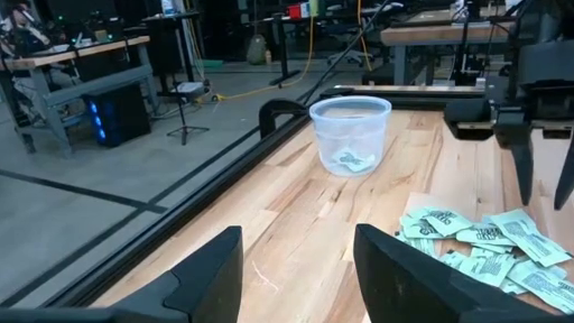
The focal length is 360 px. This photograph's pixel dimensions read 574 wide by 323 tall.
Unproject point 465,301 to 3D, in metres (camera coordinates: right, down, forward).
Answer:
(0.031, 0.024, 0.062)

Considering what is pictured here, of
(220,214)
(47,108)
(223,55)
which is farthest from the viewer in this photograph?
(223,55)

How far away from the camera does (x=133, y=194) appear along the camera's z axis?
7.368 ft

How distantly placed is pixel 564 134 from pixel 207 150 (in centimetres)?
261.5

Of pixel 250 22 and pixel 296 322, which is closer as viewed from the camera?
pixel 296 322

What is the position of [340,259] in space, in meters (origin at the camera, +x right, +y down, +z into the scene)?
(0.049, 0.092, 0.337)

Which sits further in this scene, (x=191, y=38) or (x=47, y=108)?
(x=191, y=38)

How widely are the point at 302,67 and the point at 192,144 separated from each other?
2282mm

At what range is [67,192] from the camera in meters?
2.368

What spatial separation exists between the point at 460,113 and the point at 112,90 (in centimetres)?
321.5

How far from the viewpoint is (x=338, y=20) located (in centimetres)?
366.8

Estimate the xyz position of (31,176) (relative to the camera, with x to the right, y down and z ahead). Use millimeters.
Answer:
(-1965, 116, 2678)

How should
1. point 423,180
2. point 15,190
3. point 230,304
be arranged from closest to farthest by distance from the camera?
1. point 230,304
2. point 423,180
3. point 15,190

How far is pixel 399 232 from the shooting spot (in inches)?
14.40

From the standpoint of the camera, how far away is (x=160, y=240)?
0.382 m

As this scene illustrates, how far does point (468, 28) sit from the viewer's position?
1292mm

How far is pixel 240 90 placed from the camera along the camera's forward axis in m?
4.281

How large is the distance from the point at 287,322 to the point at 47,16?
3779mm

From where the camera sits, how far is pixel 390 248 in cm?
8.8

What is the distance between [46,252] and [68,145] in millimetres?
1545

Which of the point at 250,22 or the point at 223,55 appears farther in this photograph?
the point at 223,55

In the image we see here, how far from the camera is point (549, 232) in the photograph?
1.145 feet

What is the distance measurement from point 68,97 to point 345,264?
3.245 meters
